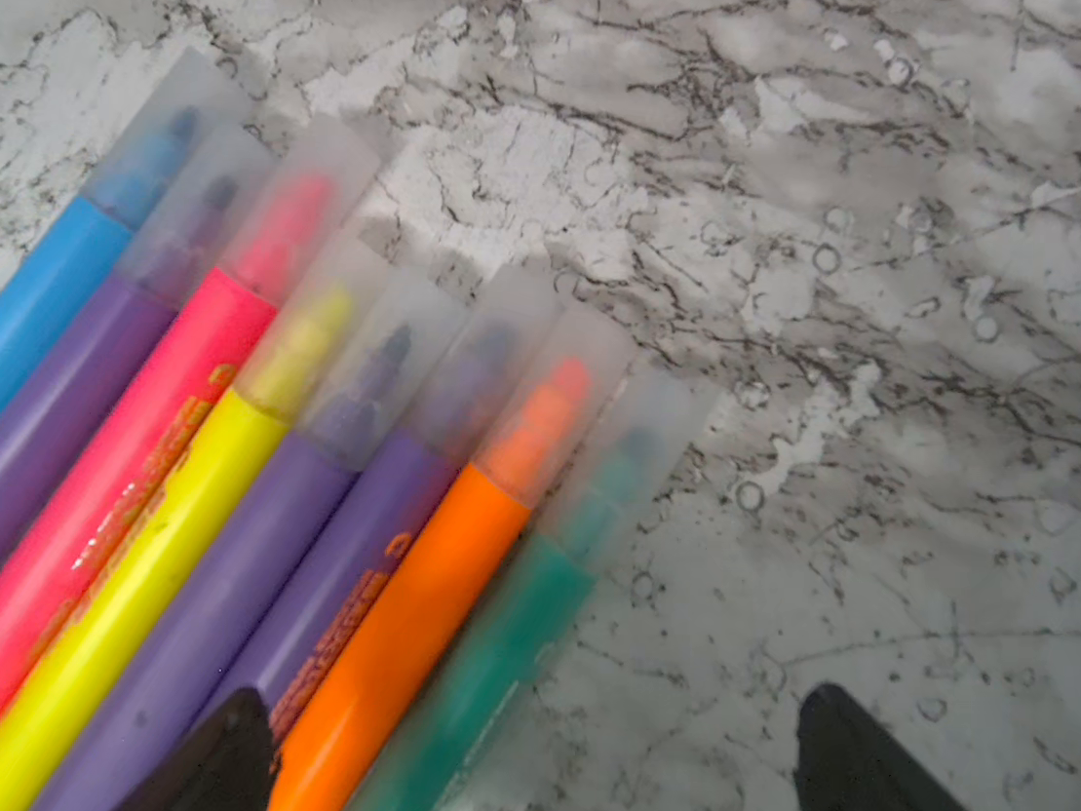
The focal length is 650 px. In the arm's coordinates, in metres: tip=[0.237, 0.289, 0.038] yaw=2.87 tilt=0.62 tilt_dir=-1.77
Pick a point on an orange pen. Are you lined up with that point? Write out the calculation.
Orange pen: pixel (377, 652)
Spot straight below the gripper: (553, 668)
Offset right in the picture ~ -0.031 m
Offset up in the picture ~ 0.005 m
Picture right, in the arm's axes = (cos(yaw), sin(yaw)) = (cos(2.87), sin(2.87)) = (-0.963, 0.268)
Picture up, in the arm's axes = (-sin(yaw), cos(yaw)) = (-0.268, -0.963)
Move = offset right * picture right + offset up * picture up = -0.031 * (-0.963, 0.268) + 0.005 * (-0.268, -0.963) = (0.029, -0.013) m
Target = tip + move = (0.237, 0.289) + (0.029, -0.013) = (0.266, 0.276) m
Length of the move = sqrt(0.029**2 + (-0.013)**2) = 0.032 m
Lined up (within 0.02 m)? 0.032 >= 0.02, so no
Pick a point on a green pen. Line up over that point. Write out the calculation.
Green pen: pixel (441, 754)
Spot straight below the gripper: (553, 668)
Offset right in the picture ~ -0.021 m
Offset up in the picture ~ -0.012 m
Picture right, in the arm's axes = (cos(yaw), sin(yaw)) = (cos(2.87), sin(2.87)) = (-0.963, 0.268)
Picture up, in the arm's axes = (-sin(yaw), cos(yaw)) = (-0.268, -0.963)
Move = offset right * picture right + offset up * picture up = -0.021 * (-0.963, 0.268) + (-0.012) * (-0.268, -0.963) = (0.023, 0.006) m
Target = tip + move = (0.237, 0.289) + (0.023, 0.006) = (0.260, 0.295) m
Length of the move = sqrt(0.023**2 + 0.006**2) = 0.024 m
Lined up to begin with (within 0.02 m)? 0.024 >= 0.02, so no
